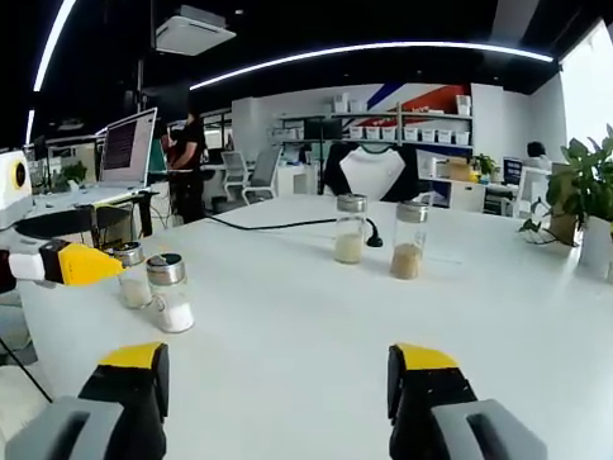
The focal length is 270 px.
I'm wondering how far the spot at pixel x=70, y=293 is from the spot at pixel x=166, y=110.
A: 3650 millimetres
B: 1807 millimetres
C: 895 millimetres

B

How far is it from the spot at pixel x=246, y=345 over to the spot at pixel x=136, y=91?
A: 446 millimetres
B: 887 millimetres

B

I want to know how far the spot at pixel x=357, y=42 is from the camera.
A: 11188 millimetres
B: 3390 millimetres
C: 6158 millimetres

B

Answer this for the image: the spot at pixel x=70, y=293 closer to the camera than the spot at pixel x=336, y=100?
A: Yes
B: No

A

What depth does the camera see the spot at pixel x=166, y=110 at?
A: 682 millimetres
B: 1063 millimetres
C: 1658 millimetres
D: 437 millimetres

C

how far is it the spot at pixel x=336, y=100 to the spot at pixel x=326, y=247
A: 5124 millimetres
B: 10379 millimetres
C: 2530 millimetres

A

From this vantage point, how far off is the spot at pixel x=136, y=91?
A: 2995 millimetres
B: 1428 millimetres
C: 324 millimetres
D: 680 millimetres

D

The spot at pixel x=326, y=247 or the spot at pixel x=246, y=345, farther from camera?
A: the spot at pixel x=326, y=247
B: the spot at pixel x=246, y=345

A

